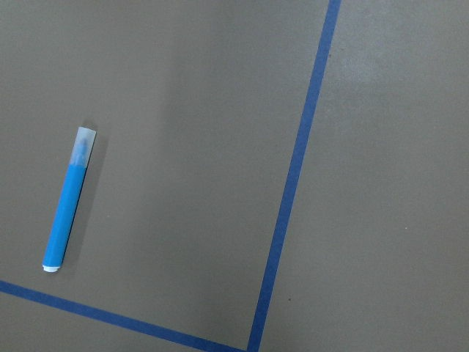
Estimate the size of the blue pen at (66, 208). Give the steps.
Real size ≈ 13.2 cm
Opposite edges: (50, 271), (87, 128)
Apparent size = √((87 - 50)² + (271 - 128)²) = 148 px
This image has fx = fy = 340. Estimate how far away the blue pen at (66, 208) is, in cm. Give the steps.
Distance from the camera = focal length × real size / apparent size = 340 × 13.2 / 148 = 30.3 cm
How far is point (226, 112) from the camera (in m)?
0.304
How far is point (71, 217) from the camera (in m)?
0.307
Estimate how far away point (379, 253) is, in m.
0.285
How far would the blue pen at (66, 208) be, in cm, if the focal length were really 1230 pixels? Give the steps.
Distance from the camera = focal length × real size / apparent size = 1230 × 13.2 / 148 = 109.7 cm
